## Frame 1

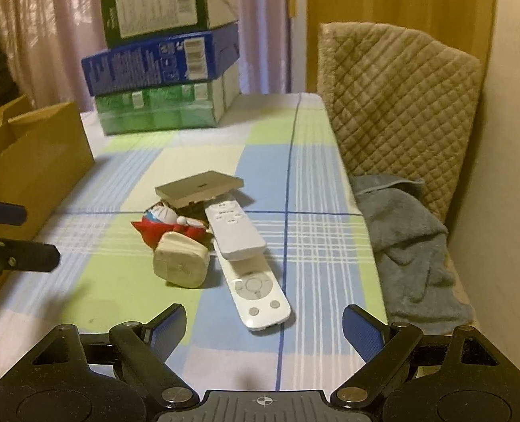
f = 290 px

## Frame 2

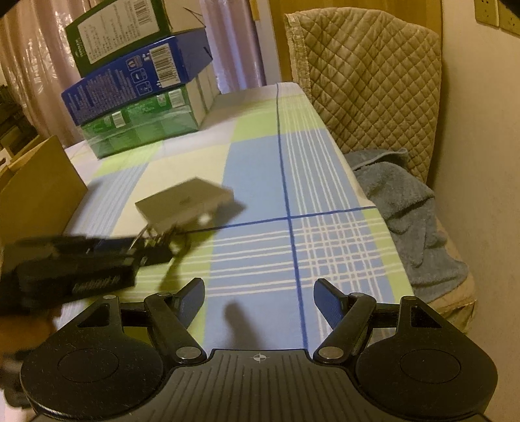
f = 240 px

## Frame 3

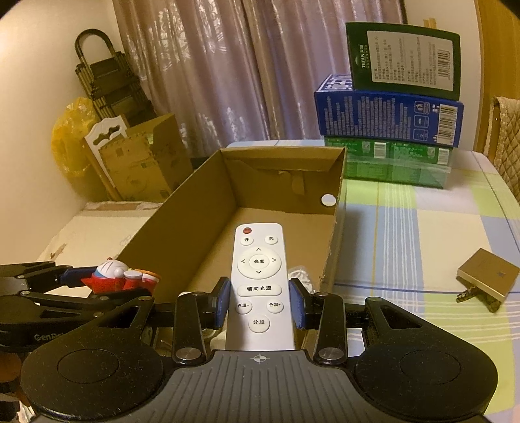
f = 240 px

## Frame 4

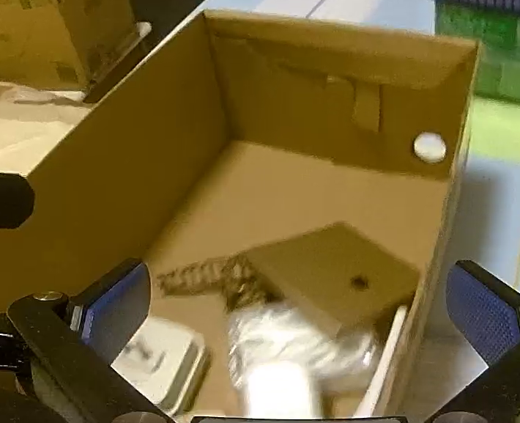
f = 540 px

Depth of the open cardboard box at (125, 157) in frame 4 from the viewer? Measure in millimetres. 363 mm
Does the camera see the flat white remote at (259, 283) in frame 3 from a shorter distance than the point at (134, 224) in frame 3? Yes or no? yes
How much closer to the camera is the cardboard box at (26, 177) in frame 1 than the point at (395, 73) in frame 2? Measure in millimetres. 124 mm
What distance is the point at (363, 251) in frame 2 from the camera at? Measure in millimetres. 195 mm
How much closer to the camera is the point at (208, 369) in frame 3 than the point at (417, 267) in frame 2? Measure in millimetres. 407 mm
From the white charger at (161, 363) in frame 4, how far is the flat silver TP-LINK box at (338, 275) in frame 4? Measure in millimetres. 119 mm
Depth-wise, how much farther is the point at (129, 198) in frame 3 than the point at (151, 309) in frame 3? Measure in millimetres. 1155 mm
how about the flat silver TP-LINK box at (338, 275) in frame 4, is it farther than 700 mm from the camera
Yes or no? no
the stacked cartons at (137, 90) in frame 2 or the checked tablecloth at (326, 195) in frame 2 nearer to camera the checked tablecloth
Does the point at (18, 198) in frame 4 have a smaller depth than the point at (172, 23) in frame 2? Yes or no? yes
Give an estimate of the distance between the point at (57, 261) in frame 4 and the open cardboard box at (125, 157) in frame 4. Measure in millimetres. 87 mm
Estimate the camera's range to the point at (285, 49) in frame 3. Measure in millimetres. 1098 mm
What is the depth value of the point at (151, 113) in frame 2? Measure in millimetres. 379 mm
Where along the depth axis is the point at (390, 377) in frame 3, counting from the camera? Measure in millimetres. 44 mm
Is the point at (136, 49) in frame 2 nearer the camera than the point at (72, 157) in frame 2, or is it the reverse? the point at (136, 49) in frame 2
